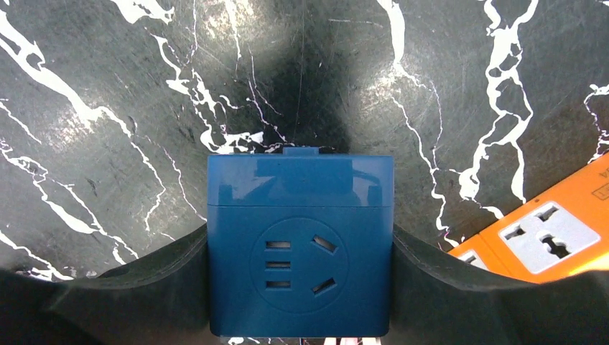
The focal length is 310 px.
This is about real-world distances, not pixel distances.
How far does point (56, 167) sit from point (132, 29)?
3.38 inches

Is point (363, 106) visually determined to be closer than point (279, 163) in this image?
No

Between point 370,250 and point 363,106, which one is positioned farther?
point 363,106

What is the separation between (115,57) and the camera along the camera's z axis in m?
0.135

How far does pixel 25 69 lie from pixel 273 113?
110 mm

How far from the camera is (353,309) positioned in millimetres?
103

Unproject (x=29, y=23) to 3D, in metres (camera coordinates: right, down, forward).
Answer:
(-0.114, -0.063, 0.128)

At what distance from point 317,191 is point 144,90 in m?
0.099

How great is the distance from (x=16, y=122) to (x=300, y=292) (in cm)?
15.8

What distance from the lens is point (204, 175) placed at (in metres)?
0.165

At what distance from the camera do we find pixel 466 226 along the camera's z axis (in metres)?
0.189

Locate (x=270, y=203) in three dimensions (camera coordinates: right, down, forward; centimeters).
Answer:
(-1.1, 0.9, 10.0)

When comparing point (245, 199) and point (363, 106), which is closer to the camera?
point (245, 199)

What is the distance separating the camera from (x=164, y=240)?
0.186 meters

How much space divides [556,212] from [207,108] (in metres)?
0.189

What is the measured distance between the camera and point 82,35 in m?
0.130

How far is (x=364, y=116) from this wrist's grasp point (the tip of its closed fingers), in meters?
0.057

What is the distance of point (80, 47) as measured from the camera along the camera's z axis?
133mm

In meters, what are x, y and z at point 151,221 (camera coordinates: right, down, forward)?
(-0.088, 0.026, 0.178)

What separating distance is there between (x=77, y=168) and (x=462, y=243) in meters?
0.225

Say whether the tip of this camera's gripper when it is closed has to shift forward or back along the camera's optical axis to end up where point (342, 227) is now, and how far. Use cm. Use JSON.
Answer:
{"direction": "back", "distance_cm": 4.8}

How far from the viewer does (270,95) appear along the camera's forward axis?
0.478 ft

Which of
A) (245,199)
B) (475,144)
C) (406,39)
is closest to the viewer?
(245,199)

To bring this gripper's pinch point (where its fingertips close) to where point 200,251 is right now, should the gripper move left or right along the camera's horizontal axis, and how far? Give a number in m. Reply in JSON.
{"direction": "left", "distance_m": 0.030}

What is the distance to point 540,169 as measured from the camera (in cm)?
17.1

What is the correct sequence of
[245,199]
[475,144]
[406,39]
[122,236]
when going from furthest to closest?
[122,236], [475,144], [406,39], [245,199]

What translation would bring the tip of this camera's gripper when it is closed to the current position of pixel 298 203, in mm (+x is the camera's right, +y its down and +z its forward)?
(0, -10, -49)
